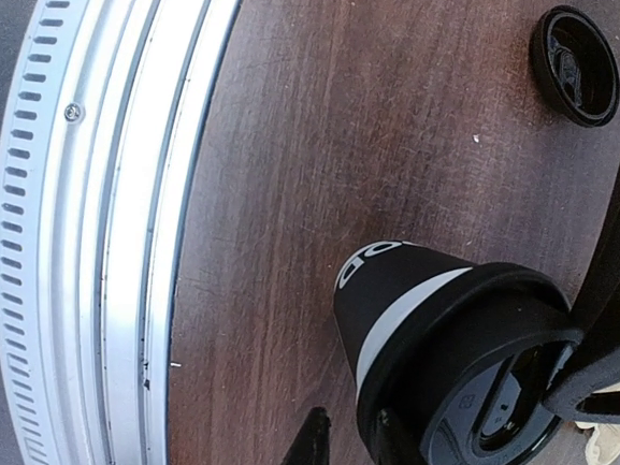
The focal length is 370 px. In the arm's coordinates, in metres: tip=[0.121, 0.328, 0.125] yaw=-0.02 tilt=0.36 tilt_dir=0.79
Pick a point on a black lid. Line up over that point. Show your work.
Black lid: pixel (572, 58)
Where the gripper would land: (300, 298)
Offset right in the picture ~ 0.200 m
Offset up in the picture ~ 0.157 m
Picture right, in the arm's axes = (cos(yaw), sin(yaw)) = (cos(-0.02), sin(-0.02)) = (1.000, -0.020)
Picture up, in the arm's axes = (-sin(yaw), cos(yaw)) = (0.020, 1.000)
Move = offset right * picture right + offset up * picture up = 0.200 * (1.000, -0.020) + 0.157 * (0.020, 1.000) = (0.203, 0.153) m
Goal = tip + move = (0.121, 0.328) + (0.203, 0.153) = (0.324, 0.481) m
Length of the move = sqrt(0.203**2 + 0.153**2) = 0.254 m
Lined up already (within 0.02 m)? 0.254 >= 0.02, so no
